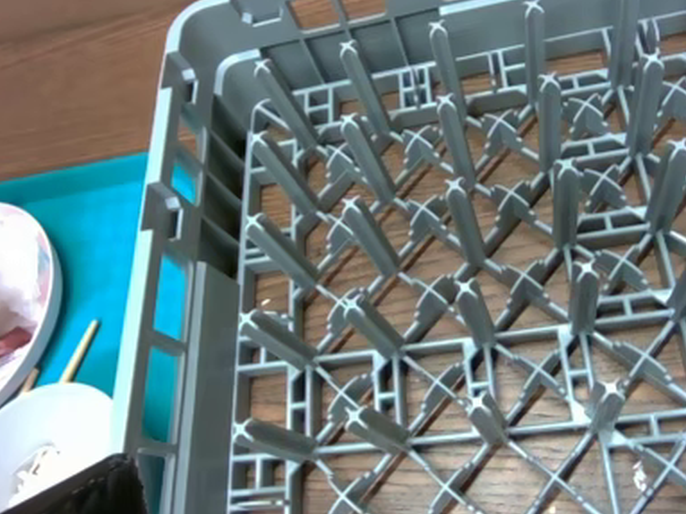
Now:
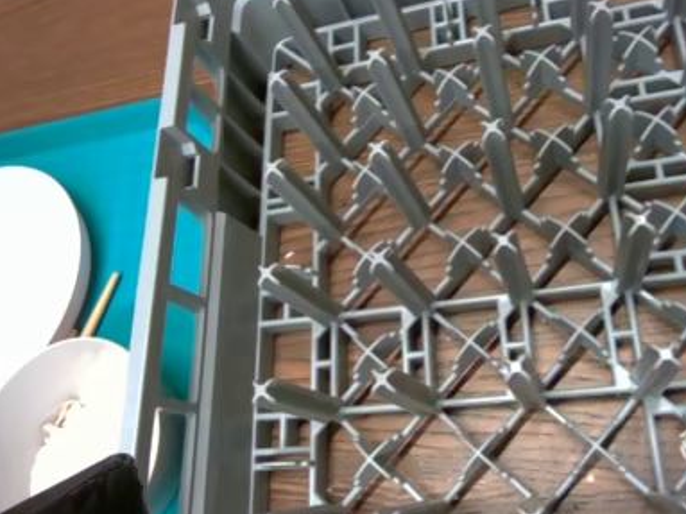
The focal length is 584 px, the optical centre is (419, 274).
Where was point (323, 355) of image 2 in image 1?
[298, 397]
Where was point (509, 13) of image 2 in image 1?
[471, 79]
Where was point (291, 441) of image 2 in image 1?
[266, 482]
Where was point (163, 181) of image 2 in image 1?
[149, 233]
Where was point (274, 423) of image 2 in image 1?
[250, 465]
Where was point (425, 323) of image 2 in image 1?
[395, 365]
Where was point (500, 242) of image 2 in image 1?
[462, 289]
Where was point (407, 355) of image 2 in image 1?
[378, 396]
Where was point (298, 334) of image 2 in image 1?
[273, 377]
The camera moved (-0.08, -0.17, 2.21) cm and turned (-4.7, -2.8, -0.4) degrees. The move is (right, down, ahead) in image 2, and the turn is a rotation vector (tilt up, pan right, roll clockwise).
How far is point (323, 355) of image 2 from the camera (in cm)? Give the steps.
Match in image 1: (298, 397)
Lens distortion: small
Corrected for the turn = (298, 397) rotated by (4.7, 2.8, 0.4) degrees = (328, 346)
Parallax in y = 346 - 355 = -9 px, too small to triangulate
Estimated depth ≈ 32.8 cm
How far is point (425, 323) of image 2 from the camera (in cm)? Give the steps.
Match in image 1: (395, 365)
Lens distortion: small
Corrected for the turn = (395, 365) rotated by (4.7, 2.8, 0.4) degrees = (423, 316)
Parallax in y = 316 - 323 = -7 px, too small to triangulate
Estimated depth ≈ 31.5 cm
